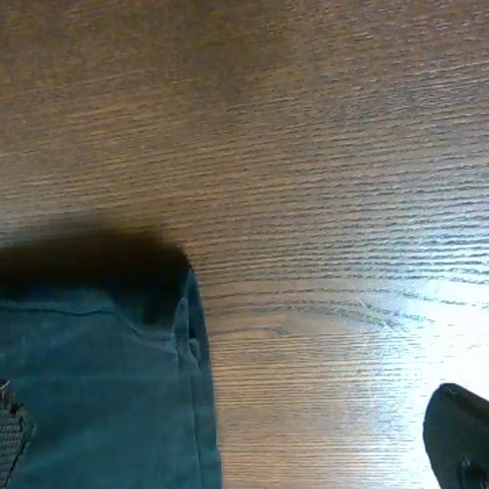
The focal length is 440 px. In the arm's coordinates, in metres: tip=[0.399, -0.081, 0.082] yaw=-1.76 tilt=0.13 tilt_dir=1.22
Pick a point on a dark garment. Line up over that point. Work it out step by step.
Dark garment: at (98, 348)
Going straight down, the gripper lands at: (252, 240)
Offset right in the image ≈ -0.071 m
Offset up in the image ≈ -0.059 m
Image right, in the arm's axes = (cos(yaw), sin(yaw)) = (cos(-1.76), sin(-1.76)) = (-0.188, -0.982)
Image up, in the arm's axes = (-sin(yaw), cos(yaw)) = (0.982, -0.188)
Move = offset right * image right + offset up * image up = -0.071 * (-0.188, -0.982) + (-0.059) * (0.982, -0.188) = (-0.045, 0.081) m
Goal = tip + move = (0.399, -0.081) + (-0.045, 0.081) = (0.354, 0.000) m
Length of the move = sqrt((-0.045)^2 + 0.081^2) = 0.093 m
Lined up already (within 0.02 m)? 0.093 >= 0.02, so no
